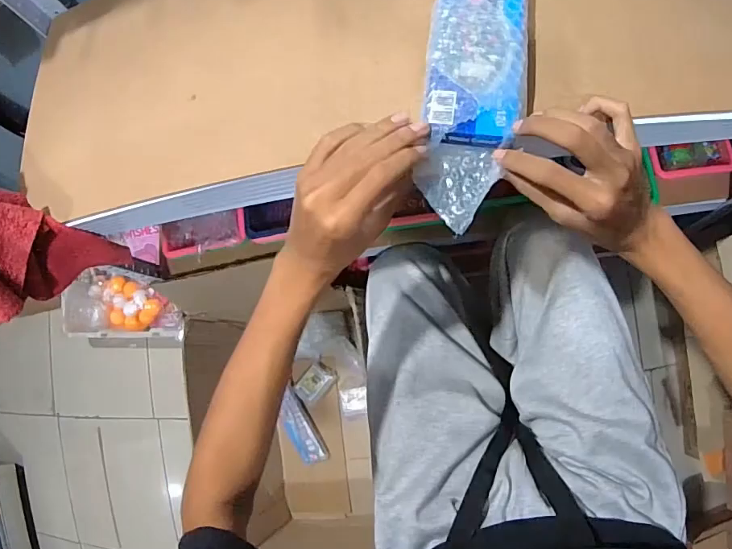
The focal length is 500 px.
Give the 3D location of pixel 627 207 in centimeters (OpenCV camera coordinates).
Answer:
(18.3, -4.7, 31.2)

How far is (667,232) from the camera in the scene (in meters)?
0.34

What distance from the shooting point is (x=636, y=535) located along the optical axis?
0.38 m

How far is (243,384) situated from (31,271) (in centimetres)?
25.3

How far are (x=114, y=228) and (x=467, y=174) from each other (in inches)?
13.00

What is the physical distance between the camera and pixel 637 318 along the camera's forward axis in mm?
971

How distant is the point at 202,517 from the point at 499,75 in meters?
0.40

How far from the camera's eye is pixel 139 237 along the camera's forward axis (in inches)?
42.85

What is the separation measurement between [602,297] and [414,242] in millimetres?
263

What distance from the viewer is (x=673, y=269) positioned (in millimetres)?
331

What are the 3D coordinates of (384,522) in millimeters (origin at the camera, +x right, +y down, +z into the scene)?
(15, 264, 481)

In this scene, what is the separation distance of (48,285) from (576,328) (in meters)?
0.54

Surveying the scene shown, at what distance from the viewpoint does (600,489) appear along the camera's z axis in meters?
0.43

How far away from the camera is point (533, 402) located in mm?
513

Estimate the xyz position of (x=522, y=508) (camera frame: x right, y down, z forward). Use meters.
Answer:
(0.153, 0.238, 0.444)

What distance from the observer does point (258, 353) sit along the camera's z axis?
38.5 cm

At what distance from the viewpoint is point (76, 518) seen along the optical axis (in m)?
1.16
